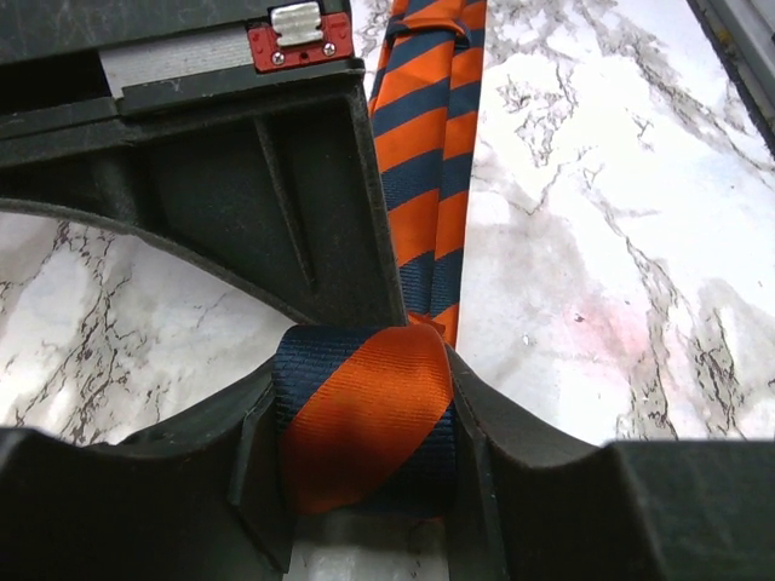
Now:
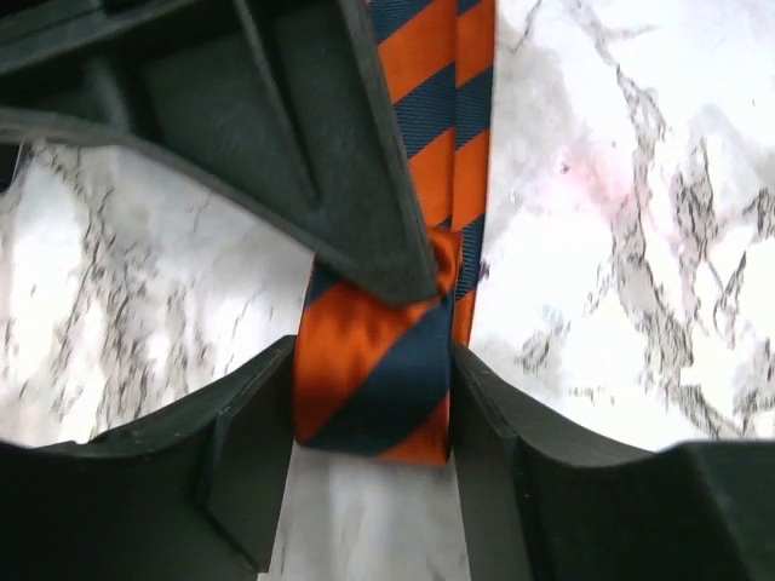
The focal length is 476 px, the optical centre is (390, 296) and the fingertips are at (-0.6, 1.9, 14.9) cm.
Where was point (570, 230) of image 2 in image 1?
[586, 378]
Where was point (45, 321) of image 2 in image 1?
[8, 395]
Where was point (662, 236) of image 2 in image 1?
[685, 397]
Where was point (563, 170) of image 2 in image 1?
[578, 319]
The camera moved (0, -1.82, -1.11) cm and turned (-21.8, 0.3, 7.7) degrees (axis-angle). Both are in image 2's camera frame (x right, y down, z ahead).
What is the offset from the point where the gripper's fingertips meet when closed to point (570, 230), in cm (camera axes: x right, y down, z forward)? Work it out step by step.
In image 1: (586, 378)
Lens distortion: small
With the camera's turn undone = (586, 378) rotated by (21.8, -0.3, -7.7) degrees = (584, 167)
Parallax in y = 167 - 230 = -63 px
Pixels from centre = 167 - 296 = -129 px
Depth = (focal length * move down - pixels from centre * move ahead) / parallax = (476 * (-1.82) - (-129) * (-1.11)) / (-63) = (-866.32 - 143.19) / (-63) = -1009.51 / (-63) = 16.0 cm
Right of the camera = (x - centre x) * depth / focal length = (570 - 390) * 16.0 / 476 = 6.1 cm
Down from the camera = (y - centre y) * depth / focal length = (230 - 296) * 16.0 / 476 = -2.2 cm
From the fingertips = (right, down, depth) - fingertips = (6.1, -2.2, 16.0) - (-0.6, 1.9, 14.9) = (6.7, -4.1, 1.1) cm
Would the fingertips close on that exact spot? no
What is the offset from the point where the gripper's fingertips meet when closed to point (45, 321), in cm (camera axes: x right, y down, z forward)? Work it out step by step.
In image 1: (8, 395)
Lens distortion: small
With the camera's turn undone = (8, 395) rotated by (21.8, -0.3, -7.7) degrees = (18, 262)
Parallax in y = 262 - 321 = -59 px
Pixels from centre = 262 - 296 = -34 px
Depth = (focal length * move down - pixels from centre * move ahead) / parallax = (476 * (-1.82) - (-34) * (-1.11)) / (-59) = (-866.32 - 37.74) / (-59) = -904.06 / (-59) = 15.3 cm
Right of the camera: about -11.3 cm
Down from the camera: about 0.8 cm
From the fingertips = (right, down, depth) - fingertips = (-11.3, 0.8, 15.3) - (-0.6, 1.9, 14.9) = (-10.7, -1.1, 0.4) cm
Would the fingertips close on that exact spot? no
